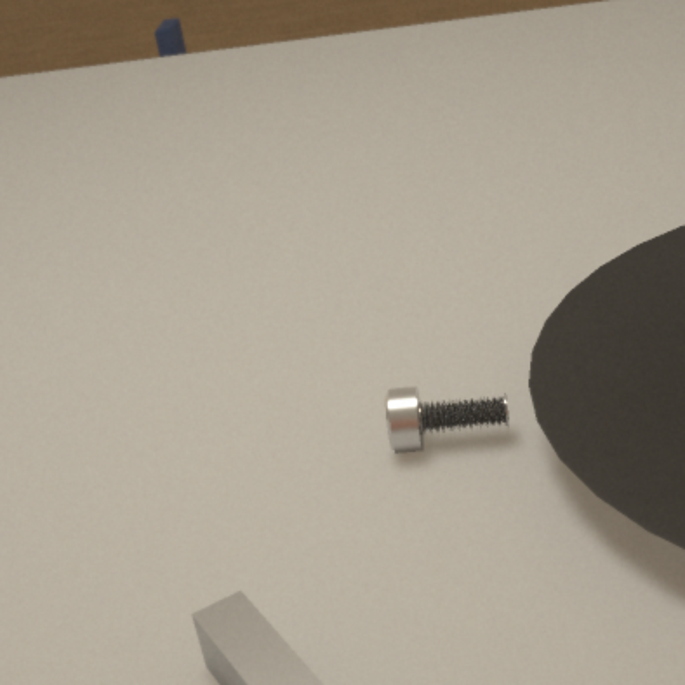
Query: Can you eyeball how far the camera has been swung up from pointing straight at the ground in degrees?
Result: roughly 61°
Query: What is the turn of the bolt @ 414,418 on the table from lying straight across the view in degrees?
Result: roughly 3°
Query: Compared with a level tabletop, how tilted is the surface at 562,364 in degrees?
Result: roughly 14°
